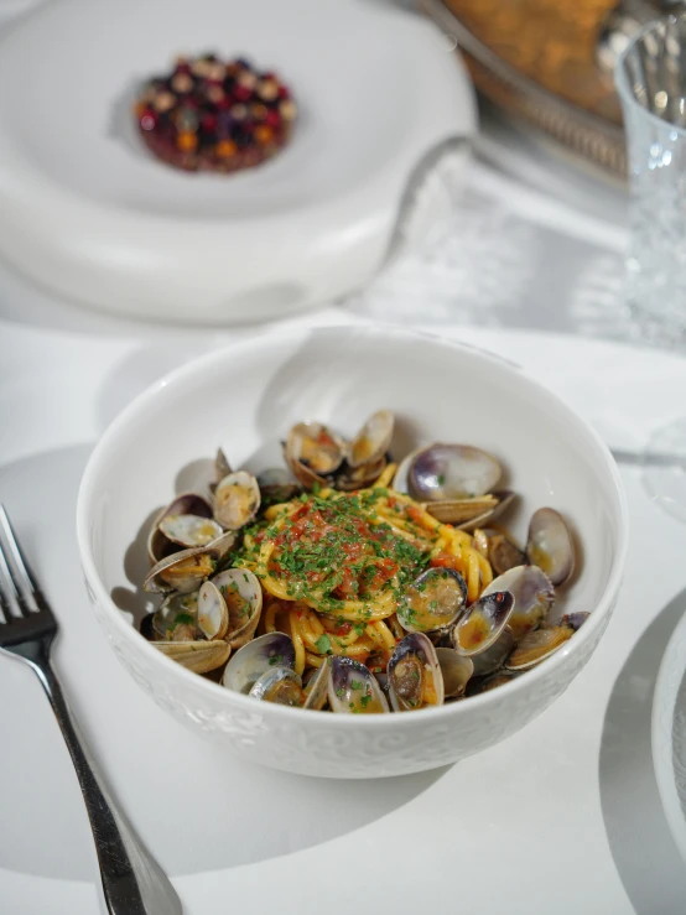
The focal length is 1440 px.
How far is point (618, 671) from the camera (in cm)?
53.2
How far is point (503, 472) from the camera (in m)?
0.574
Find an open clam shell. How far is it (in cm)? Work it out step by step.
Position in the image: (452, 473)
Opposite edges: (408, 476), (500, 469)
Span in the image = sqrt((500 - 408)**2 + (476 - 469)**2) = 92 px
Real span ~ 3.6 cm
Depth = focal length * real span / span in the image = 1440 * 3.6 / 92 = 56.3 cm
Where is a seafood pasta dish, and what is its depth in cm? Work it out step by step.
Position in the image: (357, 577)
Opposite edges: (149, 573), (568, 577)
Span in the image = sqrt((568 - 149)**2 + (577 - 573)**2) = 419 px
Real span ~ 15.1 cm
Depth = focal length * real span / span in the image = 1440 * 15.1 / 419 = 51.9 cm
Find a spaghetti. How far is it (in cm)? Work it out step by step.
Position in the image: (351, 568)
Opposite edges: (264, 588), (472, 539)
Span in the image = sqrt((472 - 264)**2 + (588 - 539)**2) = 214 px
Real span ~ 7.7 cm
Depth = focal length * real span / span in the image = 1440 * 7.7 / 214 = 51.8 cm
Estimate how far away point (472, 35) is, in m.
0.830
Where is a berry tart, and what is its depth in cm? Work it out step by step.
Position in the image: (214, 115)
Opposite edges: (135, 114), (296, 113)
Span in the image = sqrt((296 - 135)**2 + (114 - 113)**2) = 161 px
Real span ~ 8.5 cm
Depth = focal length * real span / span in the image = 1440 * 8.5 / 161 = 76.0 cm
